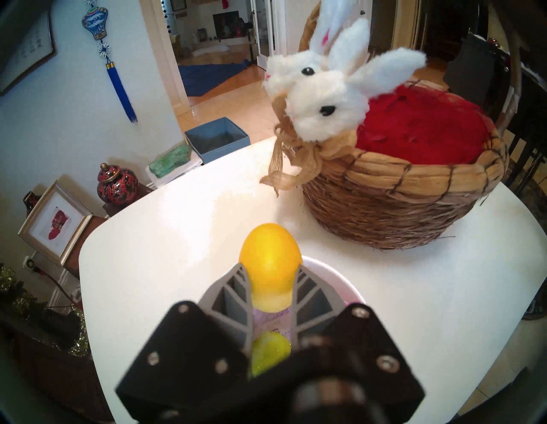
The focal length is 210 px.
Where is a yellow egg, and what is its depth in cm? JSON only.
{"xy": [270, 256], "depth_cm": 11.5}
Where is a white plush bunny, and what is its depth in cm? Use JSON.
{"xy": [285, 69], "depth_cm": 15.6}
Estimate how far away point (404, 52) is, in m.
0.10
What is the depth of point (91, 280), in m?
0.23
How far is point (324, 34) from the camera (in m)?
0.14
